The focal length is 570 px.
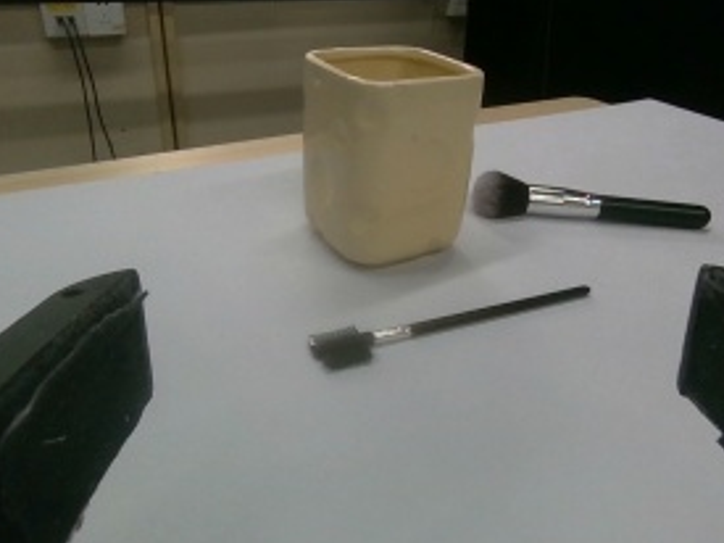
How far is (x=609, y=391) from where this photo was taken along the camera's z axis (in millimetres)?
257

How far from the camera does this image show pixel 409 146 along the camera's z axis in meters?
0.294

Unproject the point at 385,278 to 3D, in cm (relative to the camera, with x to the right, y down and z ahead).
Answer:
(1.4, 0.3, 32.8)

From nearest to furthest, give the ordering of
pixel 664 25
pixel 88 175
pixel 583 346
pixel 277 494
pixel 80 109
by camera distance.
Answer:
pixel 277 494
pixel 583 346
pixel 88 175
pixel 664 25
pixel 80 109

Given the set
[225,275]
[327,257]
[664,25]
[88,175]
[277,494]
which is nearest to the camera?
[277,494]

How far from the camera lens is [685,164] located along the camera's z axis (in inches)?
20.16

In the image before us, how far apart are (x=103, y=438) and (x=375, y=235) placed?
248 millimetres

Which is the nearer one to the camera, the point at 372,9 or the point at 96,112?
the point at 96,112

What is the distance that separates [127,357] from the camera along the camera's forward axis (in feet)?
0.266

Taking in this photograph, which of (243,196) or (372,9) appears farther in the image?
(372,9)

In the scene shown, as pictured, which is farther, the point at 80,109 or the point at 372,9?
the point at 372,9

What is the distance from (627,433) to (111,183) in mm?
370

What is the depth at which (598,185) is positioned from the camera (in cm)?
45.9

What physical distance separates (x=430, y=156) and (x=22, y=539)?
26.9cm

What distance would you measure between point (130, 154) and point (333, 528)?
1464mm

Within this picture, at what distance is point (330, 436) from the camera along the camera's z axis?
0.749ft

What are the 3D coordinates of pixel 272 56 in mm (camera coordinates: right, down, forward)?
(-250, -600, 1573)

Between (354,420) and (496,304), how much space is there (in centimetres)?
11.5

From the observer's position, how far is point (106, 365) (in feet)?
0.250

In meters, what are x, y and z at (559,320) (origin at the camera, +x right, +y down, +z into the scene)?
(0.104, 0.025, 0.302)

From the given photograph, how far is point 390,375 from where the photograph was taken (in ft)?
0.851

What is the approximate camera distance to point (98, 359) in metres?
0.074

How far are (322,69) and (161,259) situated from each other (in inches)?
5.62
